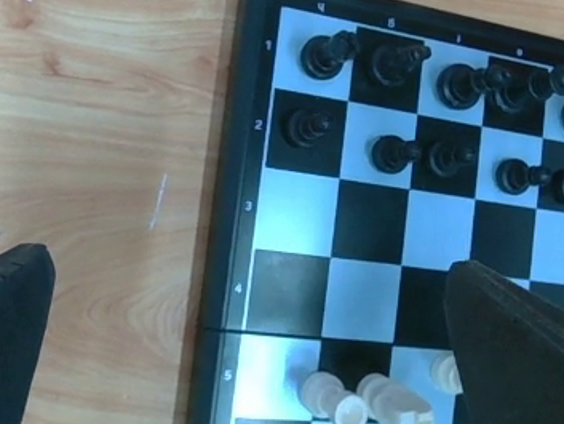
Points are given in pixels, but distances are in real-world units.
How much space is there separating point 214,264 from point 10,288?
143 millimetres

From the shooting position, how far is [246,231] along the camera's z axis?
0.266 metres

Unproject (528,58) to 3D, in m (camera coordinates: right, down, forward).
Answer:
(0.108, -0.068, 0.307)

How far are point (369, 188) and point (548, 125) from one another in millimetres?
92

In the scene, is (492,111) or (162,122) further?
(492,111)

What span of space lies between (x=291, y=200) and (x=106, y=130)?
77mm

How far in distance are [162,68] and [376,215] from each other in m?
0.105

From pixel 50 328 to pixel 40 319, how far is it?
12.2 cm

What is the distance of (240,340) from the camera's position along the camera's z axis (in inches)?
10.44

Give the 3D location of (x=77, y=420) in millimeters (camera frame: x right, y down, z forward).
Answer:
(-78, 79, 260)

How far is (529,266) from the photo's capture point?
1.007 ft

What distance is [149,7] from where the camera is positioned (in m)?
0.269

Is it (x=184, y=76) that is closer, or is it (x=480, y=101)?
(x=184, y=76)

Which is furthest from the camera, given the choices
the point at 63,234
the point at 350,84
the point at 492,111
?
the point at 492,111

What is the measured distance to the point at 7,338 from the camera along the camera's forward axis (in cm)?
12.2

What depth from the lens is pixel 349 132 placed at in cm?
28.0

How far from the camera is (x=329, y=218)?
0.277 metres

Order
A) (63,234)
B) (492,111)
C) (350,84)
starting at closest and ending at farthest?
1. (63,234)
2. (350,84)
3. (492,111)

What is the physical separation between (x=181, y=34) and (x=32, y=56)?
58mm

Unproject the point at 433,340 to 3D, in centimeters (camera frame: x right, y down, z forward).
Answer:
(6.2, 5.3, 29.2)

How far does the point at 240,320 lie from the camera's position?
0.870ft

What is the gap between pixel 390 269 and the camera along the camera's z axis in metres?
0.285
